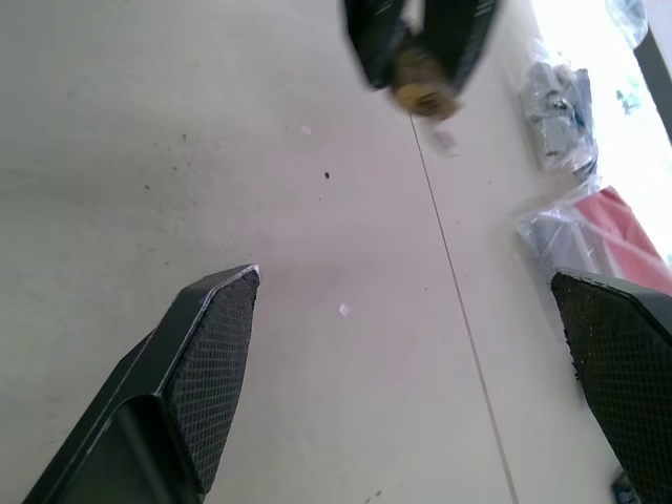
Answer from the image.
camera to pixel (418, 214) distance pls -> 27.1 centimeters
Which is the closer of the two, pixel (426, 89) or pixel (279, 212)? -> Pixel (426, 89)
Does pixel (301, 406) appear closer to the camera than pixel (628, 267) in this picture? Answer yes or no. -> Yes
